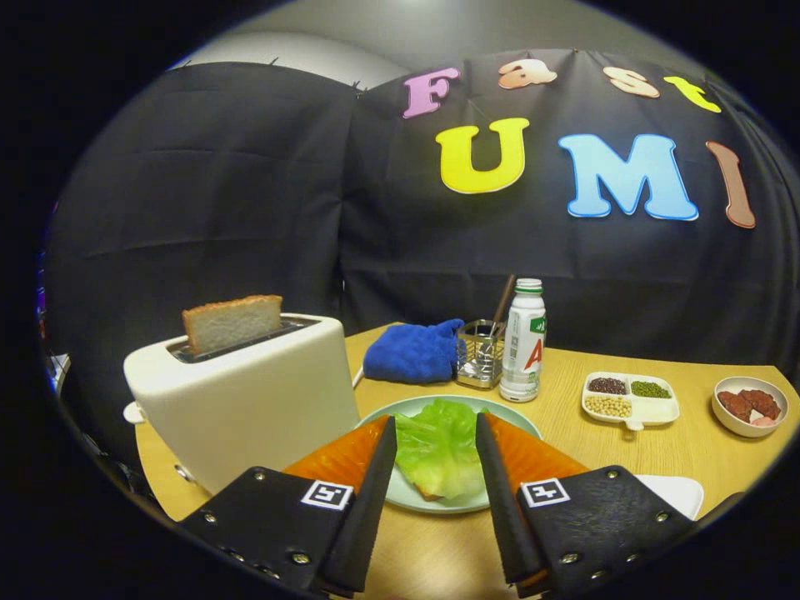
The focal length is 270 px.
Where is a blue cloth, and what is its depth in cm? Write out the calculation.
Position in the image: (411, 357)
Edge pixels: (364, 359), (455, 349)
Size in the image = √((455 - 364)² + (359 - 349)²) = 92 px
Physical size ≈ 16.5 cm
Depth = focal length · physical size / size in the image = 270 · 16.5 / 92 = 48.4 cm
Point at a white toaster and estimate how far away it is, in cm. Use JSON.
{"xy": [244, 405], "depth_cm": 14.7}
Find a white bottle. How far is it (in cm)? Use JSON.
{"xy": [526, 326], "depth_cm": 36.6}
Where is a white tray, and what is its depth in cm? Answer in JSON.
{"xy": [655, 411], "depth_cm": 27.2}
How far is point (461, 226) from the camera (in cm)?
77.1
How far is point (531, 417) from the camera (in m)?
0.342
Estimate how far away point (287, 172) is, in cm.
78.1
